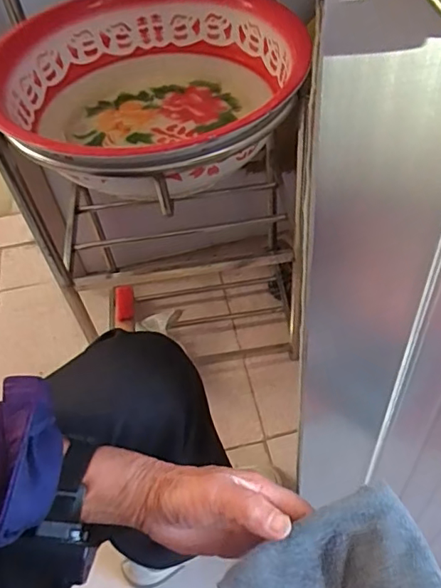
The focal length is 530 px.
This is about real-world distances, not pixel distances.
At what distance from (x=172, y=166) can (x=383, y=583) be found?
1.347 feet

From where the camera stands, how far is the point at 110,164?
53.7 centimetres

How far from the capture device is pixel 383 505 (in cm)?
39.1

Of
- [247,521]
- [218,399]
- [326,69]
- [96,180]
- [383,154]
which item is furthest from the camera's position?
[218,399]

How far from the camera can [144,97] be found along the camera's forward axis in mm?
739

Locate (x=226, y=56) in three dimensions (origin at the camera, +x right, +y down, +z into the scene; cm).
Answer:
(0.9, -34.8, 76.7)

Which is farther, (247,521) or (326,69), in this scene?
(247,521)

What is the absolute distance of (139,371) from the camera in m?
0.517

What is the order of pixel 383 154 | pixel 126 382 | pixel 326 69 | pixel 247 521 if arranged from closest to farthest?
1. pixel 326 69
2. pixel 383 154
3. pixel 247 521
4. pixel 126 382

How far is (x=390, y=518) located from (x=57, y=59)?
692 millimetres

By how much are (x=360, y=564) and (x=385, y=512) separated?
0.039 metres

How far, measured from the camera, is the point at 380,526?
0.384m

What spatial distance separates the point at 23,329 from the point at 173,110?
71.2 cm

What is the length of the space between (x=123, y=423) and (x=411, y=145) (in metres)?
0.368

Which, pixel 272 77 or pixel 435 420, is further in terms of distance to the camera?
pixel 272 77

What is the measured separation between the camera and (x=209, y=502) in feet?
1.277

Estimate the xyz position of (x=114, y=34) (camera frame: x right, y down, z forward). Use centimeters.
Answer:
(-15.4, -37.9, 77.3)

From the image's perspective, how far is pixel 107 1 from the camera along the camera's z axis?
0.754m

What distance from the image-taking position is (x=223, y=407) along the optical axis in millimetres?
1017

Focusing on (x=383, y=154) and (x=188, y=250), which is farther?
(x=188, y=250)

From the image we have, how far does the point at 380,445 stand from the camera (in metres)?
0.424

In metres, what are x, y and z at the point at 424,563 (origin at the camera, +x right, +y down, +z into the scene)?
(0.144, 0.190, 0.369)

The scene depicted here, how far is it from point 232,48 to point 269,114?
0.280 metres
